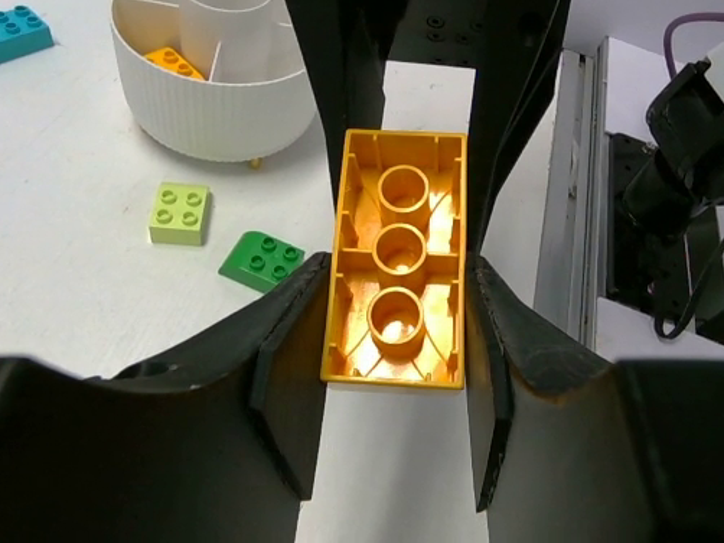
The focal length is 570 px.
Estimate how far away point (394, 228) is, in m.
0.139
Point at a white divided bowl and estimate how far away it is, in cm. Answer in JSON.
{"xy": [238, 116], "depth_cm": 37.8}
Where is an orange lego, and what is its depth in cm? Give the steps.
Position in the image: (395, 315)
Endpoints: (335, 254), (463, 262)
Apparent size = √((463 − 335)² + (262 − 254)²) = 128 px
Real size ≈ 3.2 cm
Distance = focal length × real size / apparent size = 570 × 3.2 / 128 = 14.2 cm
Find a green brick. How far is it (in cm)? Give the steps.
Position in the image: (261, 260)
Endpoints: (251, 286), (273, 237)
Apparent size = √((273 − 251)² + (286 − 237)²) = 54 px
Real size ≈ 3.5 cm
Distance = focal length × real size / apparent size = 570 × 3.5 / 54 = 36.9 cm
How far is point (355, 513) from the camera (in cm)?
31.1
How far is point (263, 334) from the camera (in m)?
0.090
